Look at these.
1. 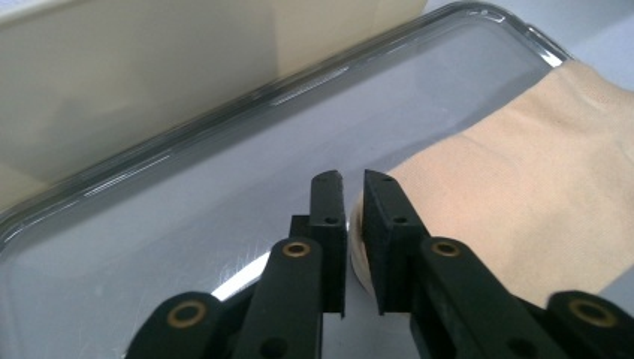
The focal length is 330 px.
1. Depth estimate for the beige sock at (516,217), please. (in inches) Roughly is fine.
5 inches.
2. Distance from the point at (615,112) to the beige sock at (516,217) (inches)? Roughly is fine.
3 inches.
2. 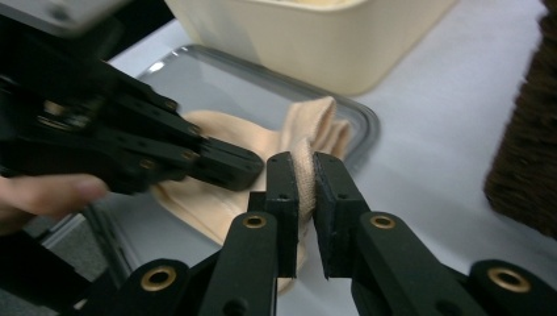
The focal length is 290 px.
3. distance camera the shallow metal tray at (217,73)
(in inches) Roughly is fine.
12 inches.
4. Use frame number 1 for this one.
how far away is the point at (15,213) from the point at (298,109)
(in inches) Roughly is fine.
5 inches.
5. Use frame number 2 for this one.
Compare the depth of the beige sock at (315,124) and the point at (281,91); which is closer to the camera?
The beige sock at (315,124).
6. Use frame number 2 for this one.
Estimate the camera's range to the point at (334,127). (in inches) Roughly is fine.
5 inches.
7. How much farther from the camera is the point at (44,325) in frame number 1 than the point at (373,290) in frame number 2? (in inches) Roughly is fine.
2 inches.
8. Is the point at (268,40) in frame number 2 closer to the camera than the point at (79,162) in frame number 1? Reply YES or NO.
NO.
